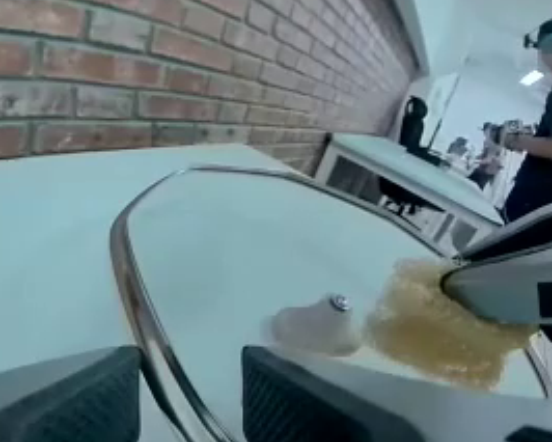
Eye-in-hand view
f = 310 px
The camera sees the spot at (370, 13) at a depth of 120.6 cm.
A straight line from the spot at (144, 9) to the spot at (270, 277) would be 44.8 cm long.
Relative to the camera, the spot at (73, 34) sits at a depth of 32.8 cm.
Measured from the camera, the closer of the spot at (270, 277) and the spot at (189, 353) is the spot at (189, 353).
